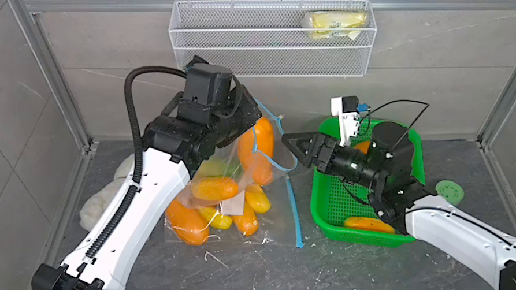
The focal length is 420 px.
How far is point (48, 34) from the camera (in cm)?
101.5
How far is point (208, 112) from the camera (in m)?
0.577
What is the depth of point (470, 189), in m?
1.139
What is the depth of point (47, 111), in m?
1.064
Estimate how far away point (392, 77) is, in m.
1.100
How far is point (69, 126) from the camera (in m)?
1.197
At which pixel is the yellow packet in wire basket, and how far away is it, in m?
(317, 19), 0.871 m
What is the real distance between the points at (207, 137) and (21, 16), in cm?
67.1
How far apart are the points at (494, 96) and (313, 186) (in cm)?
59.0
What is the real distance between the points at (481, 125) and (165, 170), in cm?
105.9
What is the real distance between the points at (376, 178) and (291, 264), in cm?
37.4
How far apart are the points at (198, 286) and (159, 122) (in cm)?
49.9
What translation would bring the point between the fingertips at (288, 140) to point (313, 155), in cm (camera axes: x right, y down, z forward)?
3.8, 3.2, -8.3
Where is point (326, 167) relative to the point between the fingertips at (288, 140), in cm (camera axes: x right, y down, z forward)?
6.1, 5.3, -7.2
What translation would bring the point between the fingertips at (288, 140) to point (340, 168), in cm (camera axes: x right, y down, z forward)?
8.8, 5.6, -6.2
